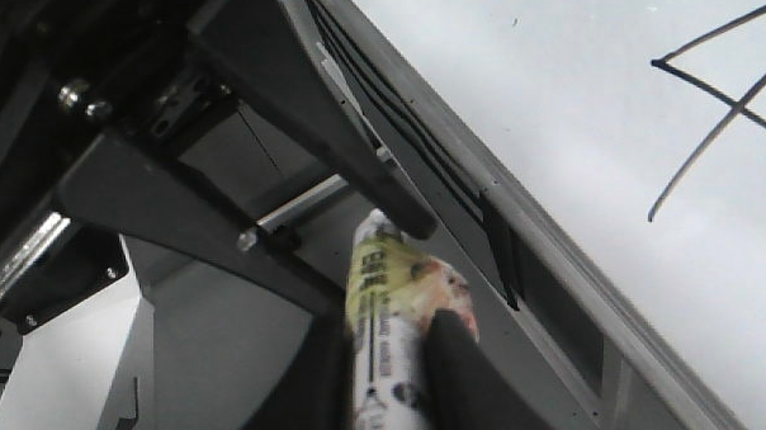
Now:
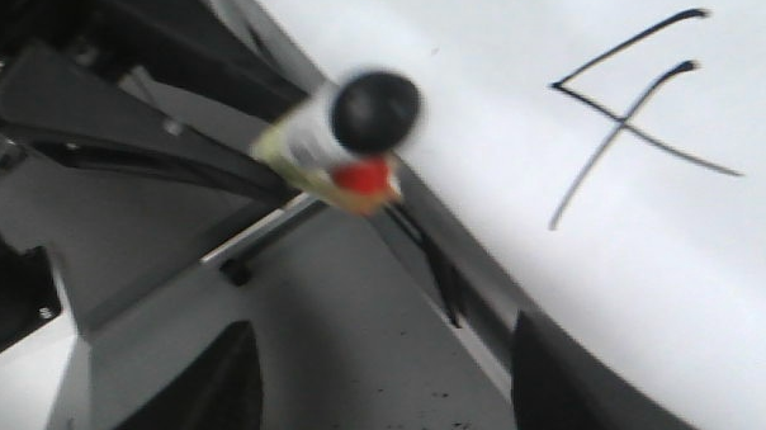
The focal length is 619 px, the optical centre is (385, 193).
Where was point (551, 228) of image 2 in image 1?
[650, 220]
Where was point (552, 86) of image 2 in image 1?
[653, 64]
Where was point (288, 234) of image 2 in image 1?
[340, 203]
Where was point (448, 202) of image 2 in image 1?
[528, 183]
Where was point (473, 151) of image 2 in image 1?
[560, 130]
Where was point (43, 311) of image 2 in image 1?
[110, 271]
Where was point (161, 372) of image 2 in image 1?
[214, 331]
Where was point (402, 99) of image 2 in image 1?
moved
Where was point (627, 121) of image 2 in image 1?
[741, 105]
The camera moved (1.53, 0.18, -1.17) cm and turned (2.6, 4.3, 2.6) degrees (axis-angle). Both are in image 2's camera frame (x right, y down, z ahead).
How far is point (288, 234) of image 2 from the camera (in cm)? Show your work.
In image 1: (340, 203)
Lens distortion: small
With the camera's turn undone = (340, 203) rotated by (-2.6, -4.3, -2.6) degrees = (294, 234)
Disparity in x = 294 - 288 = 6 px, too small to triangulate
Depth by eye ≈ 143.8 cm
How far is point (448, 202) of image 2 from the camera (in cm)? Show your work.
In image 1: (528, 183)
Lens distortion: small
With the camera's turn undone = (528, 183) rotated by (-2.6, -4.3, -2.6) degrees = (480, 206)
Disparity in x = 480 - 448 = 32 px
Pixels from centre = 480 - 385 = 95 px
Depth = (focal length · move right - pixels from centre · move ahead) / disparity = (619 · 1.53 - 95 · (-1.17)) / 32 = (947.07 - (-111.15)) / 32 = 1058.22 / 32 = 33.1 cm
